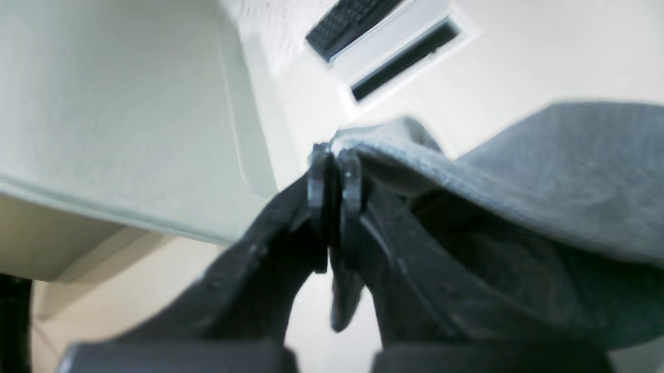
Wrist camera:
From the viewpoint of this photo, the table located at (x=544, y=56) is 38 cm away.
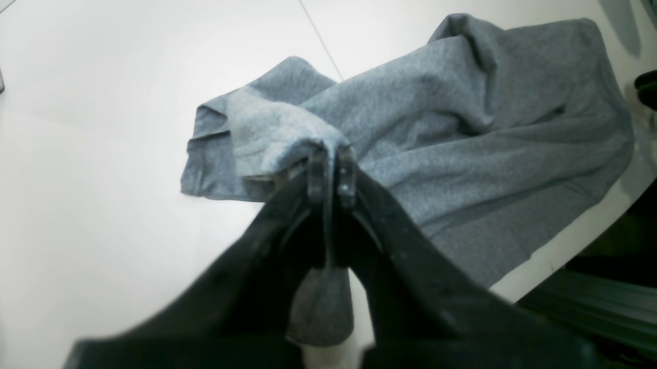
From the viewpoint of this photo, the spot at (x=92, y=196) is 27 cm away.
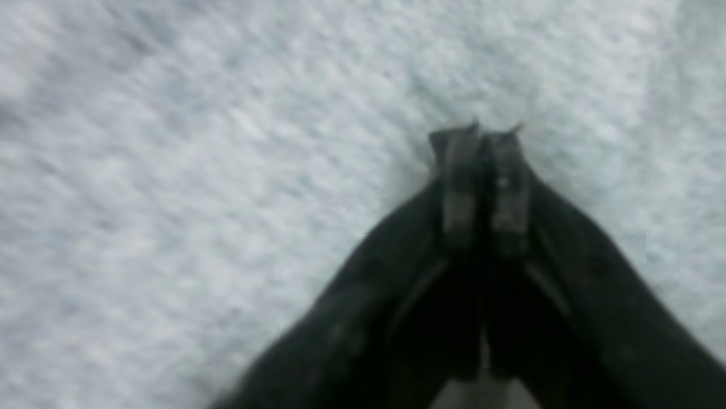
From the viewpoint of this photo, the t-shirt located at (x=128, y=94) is 11 cm away.
